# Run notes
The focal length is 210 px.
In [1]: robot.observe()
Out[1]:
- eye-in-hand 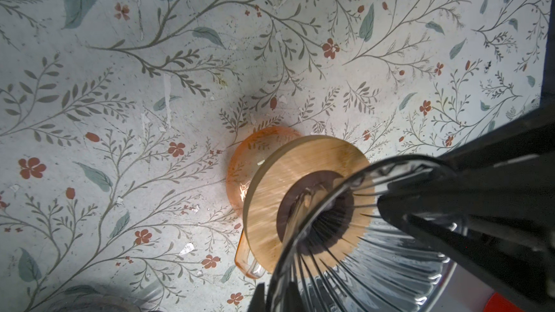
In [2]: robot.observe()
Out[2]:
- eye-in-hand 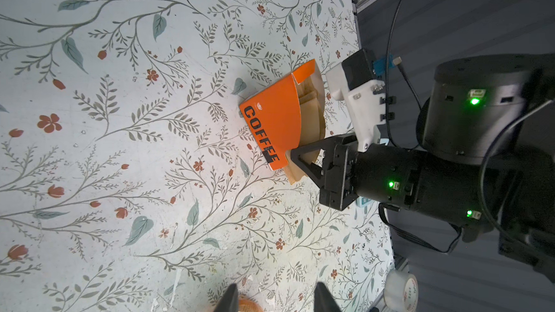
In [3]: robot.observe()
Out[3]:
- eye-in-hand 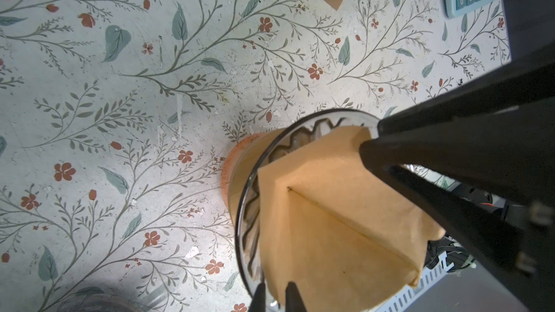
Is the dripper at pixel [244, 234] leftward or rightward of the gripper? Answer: The answer is left.
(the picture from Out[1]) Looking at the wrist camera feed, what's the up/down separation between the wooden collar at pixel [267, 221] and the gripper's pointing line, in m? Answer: I'd say 0.002 meters up.
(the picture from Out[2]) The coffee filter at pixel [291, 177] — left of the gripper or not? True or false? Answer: False.
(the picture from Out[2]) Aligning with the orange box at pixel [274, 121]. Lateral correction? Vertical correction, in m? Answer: Just 0.002 meters right and 0.015 meters up.
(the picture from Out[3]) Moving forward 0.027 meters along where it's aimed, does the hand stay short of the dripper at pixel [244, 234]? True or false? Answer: False.
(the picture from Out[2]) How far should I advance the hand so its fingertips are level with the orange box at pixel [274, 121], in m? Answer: Around 0.231 meters to go.
